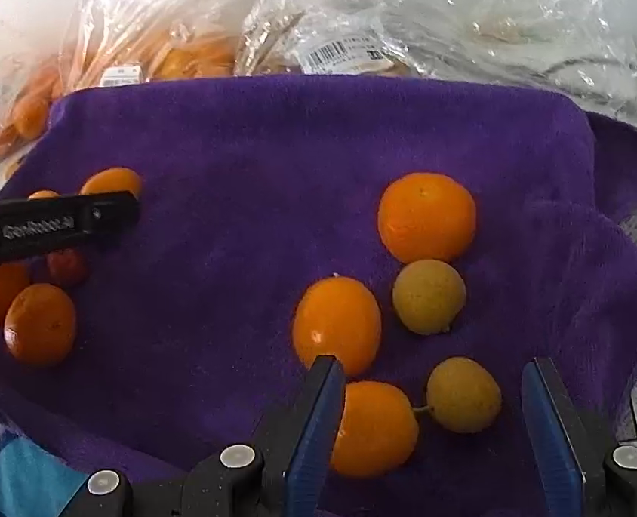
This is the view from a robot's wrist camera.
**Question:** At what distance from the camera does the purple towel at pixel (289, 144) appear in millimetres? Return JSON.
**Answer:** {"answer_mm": 255}

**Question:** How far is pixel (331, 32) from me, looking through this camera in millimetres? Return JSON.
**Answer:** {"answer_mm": 256}

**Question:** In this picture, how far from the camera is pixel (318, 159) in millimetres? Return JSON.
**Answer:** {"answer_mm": 244}

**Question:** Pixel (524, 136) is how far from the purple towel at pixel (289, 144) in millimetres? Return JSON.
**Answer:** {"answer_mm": 126}

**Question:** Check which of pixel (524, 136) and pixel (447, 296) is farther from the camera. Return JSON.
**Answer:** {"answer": "pixel (524, 136)"}

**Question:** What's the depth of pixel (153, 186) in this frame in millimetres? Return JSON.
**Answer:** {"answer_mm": 263}

